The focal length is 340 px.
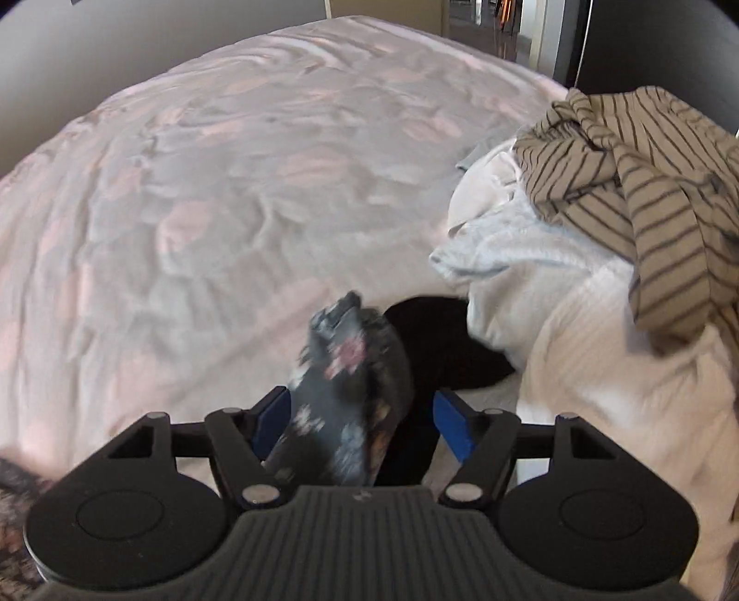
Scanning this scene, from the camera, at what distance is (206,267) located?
277mm

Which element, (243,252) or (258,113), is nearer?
(243,252)

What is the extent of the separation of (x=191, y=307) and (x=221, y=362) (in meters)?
0.061

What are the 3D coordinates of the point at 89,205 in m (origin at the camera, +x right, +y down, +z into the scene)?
(-0.396, -0.152, 0.361)

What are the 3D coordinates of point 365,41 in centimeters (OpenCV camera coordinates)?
(-0.3, -59.7, 59.7)

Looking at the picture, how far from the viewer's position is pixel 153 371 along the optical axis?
0.229 meters

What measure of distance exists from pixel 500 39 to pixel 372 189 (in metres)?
3.234

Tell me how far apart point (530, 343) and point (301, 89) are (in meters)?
0.496

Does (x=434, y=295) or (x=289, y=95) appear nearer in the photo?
(x=434, y=295)

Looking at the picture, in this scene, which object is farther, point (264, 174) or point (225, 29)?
point (225, 29)

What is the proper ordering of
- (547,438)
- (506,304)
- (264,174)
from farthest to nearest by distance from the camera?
(264,174) → (506,304) → (547,438)

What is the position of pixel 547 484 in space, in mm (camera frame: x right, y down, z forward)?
(35, 33, 55)

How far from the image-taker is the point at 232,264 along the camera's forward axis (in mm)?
276

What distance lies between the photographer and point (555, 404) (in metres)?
0.151

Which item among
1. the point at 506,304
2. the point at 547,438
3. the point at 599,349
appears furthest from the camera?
the point at 506,304

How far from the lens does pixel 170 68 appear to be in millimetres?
1039

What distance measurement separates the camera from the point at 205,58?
2.241 feet

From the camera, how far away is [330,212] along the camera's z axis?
0.300 meters

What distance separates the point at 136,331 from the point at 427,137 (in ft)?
1.184

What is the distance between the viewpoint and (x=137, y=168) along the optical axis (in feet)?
1.275

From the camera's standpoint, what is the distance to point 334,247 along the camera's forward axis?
10.96 inches

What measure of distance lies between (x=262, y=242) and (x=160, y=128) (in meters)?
0.399

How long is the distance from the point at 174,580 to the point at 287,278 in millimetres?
244
